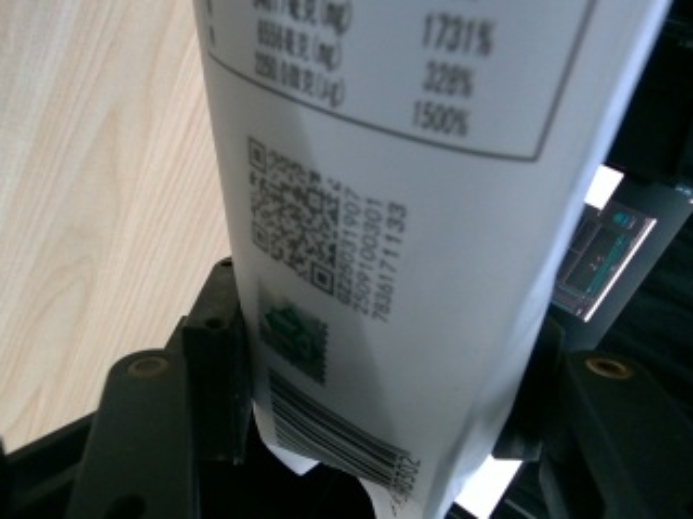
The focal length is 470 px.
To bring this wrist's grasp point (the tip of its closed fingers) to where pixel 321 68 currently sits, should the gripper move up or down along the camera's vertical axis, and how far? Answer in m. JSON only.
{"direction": "up", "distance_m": 0.026}

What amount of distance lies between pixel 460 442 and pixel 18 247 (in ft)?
0.641

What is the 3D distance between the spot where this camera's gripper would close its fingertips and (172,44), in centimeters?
16.1

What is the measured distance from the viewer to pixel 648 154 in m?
1.562

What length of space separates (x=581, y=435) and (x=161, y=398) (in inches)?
2.25

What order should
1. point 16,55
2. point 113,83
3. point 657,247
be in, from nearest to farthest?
point 16,55, point 113,83, point 657,247

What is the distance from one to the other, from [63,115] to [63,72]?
1.7cm

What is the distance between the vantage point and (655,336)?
2088 mm

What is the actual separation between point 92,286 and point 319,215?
22.0 cm

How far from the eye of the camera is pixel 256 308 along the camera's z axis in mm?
78

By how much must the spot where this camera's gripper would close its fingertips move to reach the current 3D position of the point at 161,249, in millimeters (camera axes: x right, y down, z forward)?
(-110, -12, 161)

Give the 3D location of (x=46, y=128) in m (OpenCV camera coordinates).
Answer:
(-0.117, -0.051, 0.173)

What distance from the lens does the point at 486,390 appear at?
0.068 meters

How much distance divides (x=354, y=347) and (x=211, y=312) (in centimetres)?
2.7

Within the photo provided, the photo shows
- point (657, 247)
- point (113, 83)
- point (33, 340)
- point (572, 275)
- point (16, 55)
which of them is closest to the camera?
point (16, 55)

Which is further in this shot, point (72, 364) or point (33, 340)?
point (72, 364)

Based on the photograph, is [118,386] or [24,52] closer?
[118,386]

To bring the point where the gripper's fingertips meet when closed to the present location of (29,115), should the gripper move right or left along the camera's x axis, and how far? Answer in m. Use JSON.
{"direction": "left", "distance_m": 0.117}

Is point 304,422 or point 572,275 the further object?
point 572,275

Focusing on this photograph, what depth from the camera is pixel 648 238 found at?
154.6 centimetres

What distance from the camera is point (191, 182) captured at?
10.60 inches

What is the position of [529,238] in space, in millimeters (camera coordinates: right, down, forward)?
(20, -2, 53)

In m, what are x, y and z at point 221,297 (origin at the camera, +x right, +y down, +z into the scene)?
(-0.023, 0.007, 0.086)

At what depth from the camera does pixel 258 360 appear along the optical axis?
0.084 m

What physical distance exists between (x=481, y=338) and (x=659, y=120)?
1853mm

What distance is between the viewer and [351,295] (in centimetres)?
6.5

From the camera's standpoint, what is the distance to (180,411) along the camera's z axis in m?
0.059
